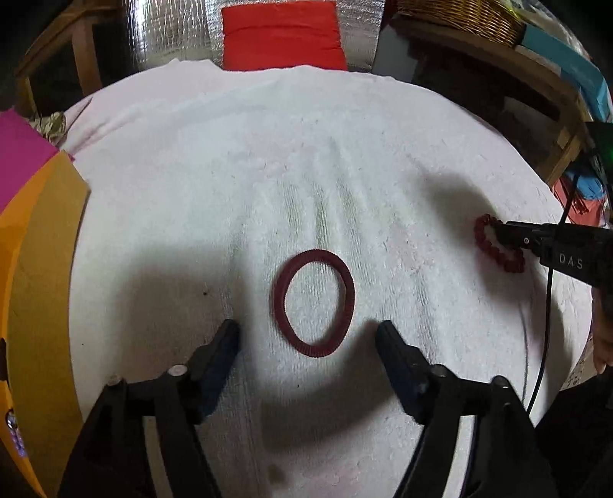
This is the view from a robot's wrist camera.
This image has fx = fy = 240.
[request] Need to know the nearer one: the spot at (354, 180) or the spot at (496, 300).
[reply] The spot at (496, 300).
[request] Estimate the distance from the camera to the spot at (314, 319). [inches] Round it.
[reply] Roughly 5 inches.
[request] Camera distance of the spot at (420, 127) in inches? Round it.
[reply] Roughly 10 inches.
